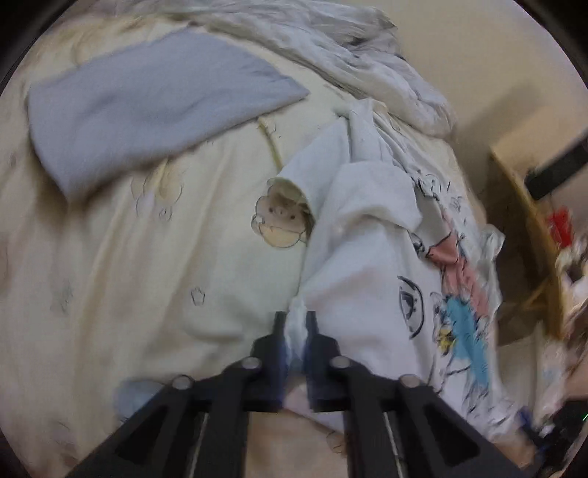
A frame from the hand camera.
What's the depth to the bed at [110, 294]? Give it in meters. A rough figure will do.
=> 0.09
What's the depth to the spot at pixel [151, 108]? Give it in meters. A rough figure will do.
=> 0.15
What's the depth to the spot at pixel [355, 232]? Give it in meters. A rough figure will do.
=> 0.17
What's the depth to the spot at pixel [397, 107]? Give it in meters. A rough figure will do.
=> 0.46
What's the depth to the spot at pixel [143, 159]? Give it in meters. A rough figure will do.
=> 0.13
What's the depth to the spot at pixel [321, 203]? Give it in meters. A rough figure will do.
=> 0.18
